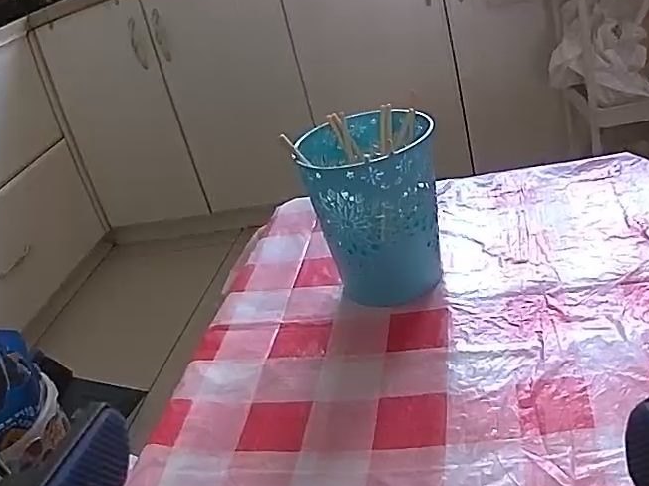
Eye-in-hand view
The way the turquoise perforated holder seen at (377, 210) must go, vertically in the frame, to land at the red-and-white checked plastic cover seen at (455, 409) is down.
For horizontal centring in the image, the red-and-white checked plastic cover seen at (455, 409) has to move to the left.
